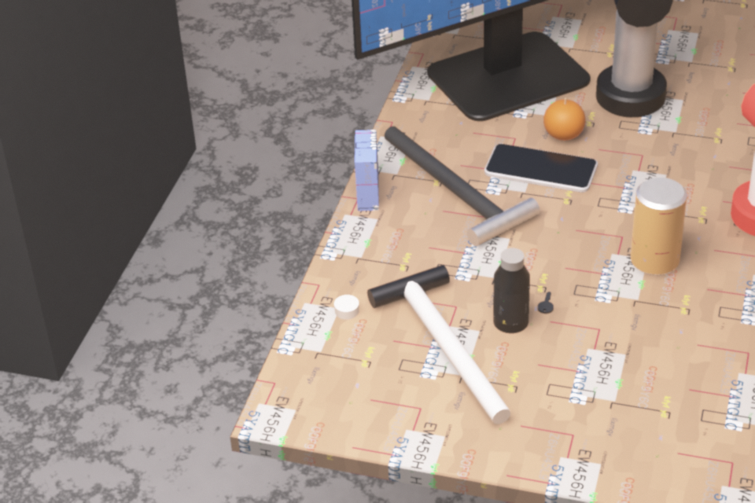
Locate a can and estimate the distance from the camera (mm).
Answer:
(658, 225), 2090 mm

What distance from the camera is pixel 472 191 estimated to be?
2.26 m

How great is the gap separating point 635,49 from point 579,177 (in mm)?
221

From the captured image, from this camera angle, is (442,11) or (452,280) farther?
(442,11)

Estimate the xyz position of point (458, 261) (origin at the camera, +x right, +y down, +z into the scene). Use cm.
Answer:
(11.1, 1.3, 218.8)

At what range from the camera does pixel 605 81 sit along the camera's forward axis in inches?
95.99

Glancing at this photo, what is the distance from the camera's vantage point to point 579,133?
2.37 meters

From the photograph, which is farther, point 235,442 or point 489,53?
point 489,53

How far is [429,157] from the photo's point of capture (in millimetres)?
2326

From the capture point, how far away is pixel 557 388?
1998 millimetres

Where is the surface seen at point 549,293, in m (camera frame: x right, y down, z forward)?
(0.229, 0.056, 2.127)

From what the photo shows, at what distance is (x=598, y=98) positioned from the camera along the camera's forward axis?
244.5 cm

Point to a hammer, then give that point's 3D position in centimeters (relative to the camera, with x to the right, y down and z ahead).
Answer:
(441,332), at (8.2, 10.4, 204.7)

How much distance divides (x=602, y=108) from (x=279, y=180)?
1484 millimetres

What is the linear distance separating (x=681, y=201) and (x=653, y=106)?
371 millimetres

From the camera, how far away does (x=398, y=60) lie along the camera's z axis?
13.699 feet

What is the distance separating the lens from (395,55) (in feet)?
13.77

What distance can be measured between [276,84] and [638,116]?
1.83 meters

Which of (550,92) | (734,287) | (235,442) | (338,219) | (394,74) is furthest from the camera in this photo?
(394,74)
